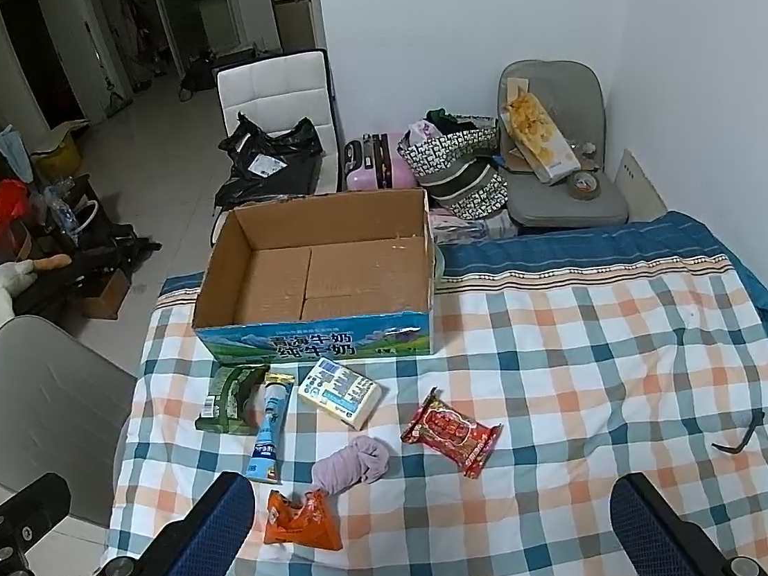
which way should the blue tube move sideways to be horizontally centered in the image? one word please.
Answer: right
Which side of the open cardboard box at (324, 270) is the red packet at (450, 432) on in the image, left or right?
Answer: right
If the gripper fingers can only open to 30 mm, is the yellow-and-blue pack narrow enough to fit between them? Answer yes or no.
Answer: no
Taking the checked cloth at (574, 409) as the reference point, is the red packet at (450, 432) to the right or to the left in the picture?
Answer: left
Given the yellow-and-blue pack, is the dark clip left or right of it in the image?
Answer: right
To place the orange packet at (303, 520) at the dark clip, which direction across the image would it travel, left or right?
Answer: right
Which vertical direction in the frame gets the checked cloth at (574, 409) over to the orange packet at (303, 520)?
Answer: down
